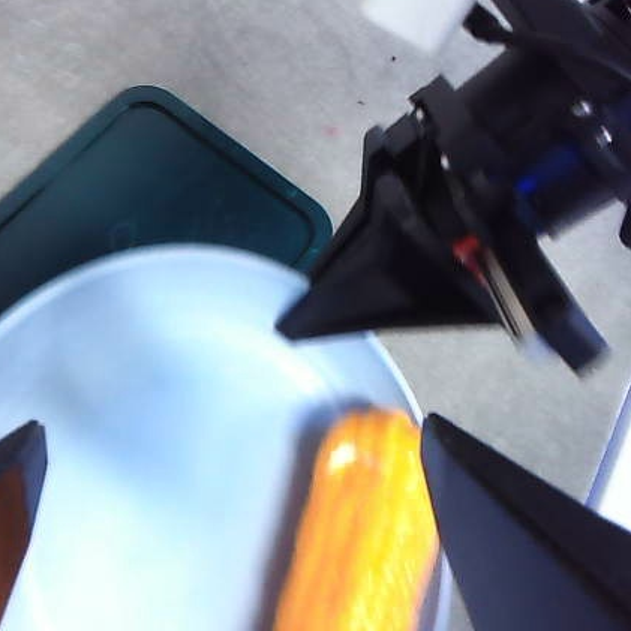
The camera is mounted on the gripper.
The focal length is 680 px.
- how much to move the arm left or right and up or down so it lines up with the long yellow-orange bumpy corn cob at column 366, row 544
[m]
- 0.046 m right; 0.107 m down
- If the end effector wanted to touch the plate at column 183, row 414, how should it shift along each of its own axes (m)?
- 0.022 m left; 0.079 m down; 0.133 m forward
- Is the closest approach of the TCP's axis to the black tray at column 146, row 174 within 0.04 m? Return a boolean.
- false
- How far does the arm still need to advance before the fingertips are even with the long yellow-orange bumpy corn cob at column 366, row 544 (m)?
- approximately 0.091 m
